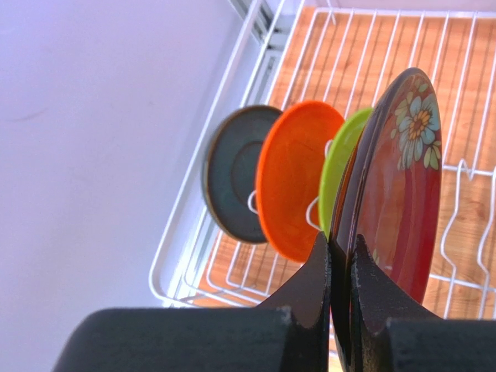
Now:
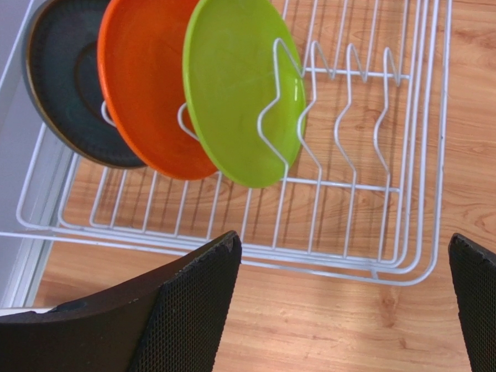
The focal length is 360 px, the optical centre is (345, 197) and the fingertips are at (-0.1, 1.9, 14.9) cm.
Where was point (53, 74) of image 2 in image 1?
[218, 168]
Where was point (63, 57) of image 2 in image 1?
[227, 156]
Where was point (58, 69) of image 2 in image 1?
[222, 165]
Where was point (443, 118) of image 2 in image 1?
out of view
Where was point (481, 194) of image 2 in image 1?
out of view
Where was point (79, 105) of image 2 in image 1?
[231, 194]
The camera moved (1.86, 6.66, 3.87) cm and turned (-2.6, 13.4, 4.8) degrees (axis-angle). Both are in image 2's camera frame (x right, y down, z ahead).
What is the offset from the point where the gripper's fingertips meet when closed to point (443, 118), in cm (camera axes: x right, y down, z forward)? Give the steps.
In image 1: out of view, so can't triangulate
Depth: about 35.0 cm
Right of the camera = (x - centre x) * depth / focal length = (443 - 345) * 35.0 / 360 = 9.5 cm
Down from the camera = (y - centre y) * depth / focal length = (118 - 197) * 35.0 / 360 = -7.7 cm
Offset = (right, down, depth) - fingertips = (9.5, -7.7, 35.0) - (-0.1, 1.9, 14.9) = (9.6, -9.6, 20.1) cm
If I closed now, would that point be between the fingertips? no
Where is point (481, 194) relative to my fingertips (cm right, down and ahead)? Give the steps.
In image 1: out of view, so can't triangulate
Depth: about 33.4 cm
Right of the camera = (x - centre x) * depth / focal length = (481 - 345) * 33.4 / 360 = 12.6 cm
Down from the camera = (y - centre y) * depth / focal length = (194 - 197) * 33.4 / 360 = -0.3 cm
Offset = (right, down, depth) - fingertips = (12.6, -0.3, 33.4) - (-0.1, 1.9, 14.9) = (12.7, -2.2, 18.5) cm
If I closed now, would that point be between the fingertips? no
